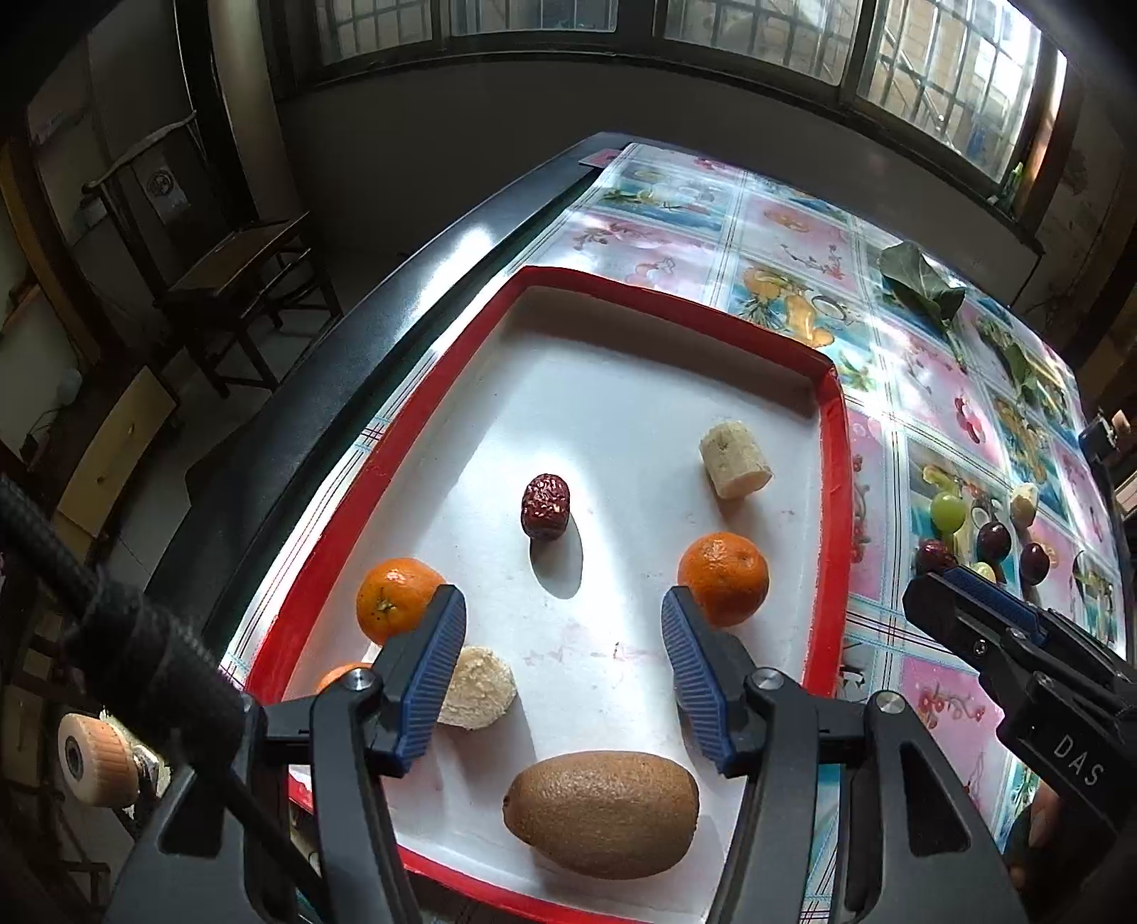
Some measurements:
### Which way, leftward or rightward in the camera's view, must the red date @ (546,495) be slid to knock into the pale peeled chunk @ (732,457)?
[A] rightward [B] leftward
[A]

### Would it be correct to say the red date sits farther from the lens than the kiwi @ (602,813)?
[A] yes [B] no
[A]

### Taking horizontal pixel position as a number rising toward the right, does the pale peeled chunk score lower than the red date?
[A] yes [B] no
[B]

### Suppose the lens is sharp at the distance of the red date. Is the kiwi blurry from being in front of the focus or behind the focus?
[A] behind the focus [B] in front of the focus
[B]

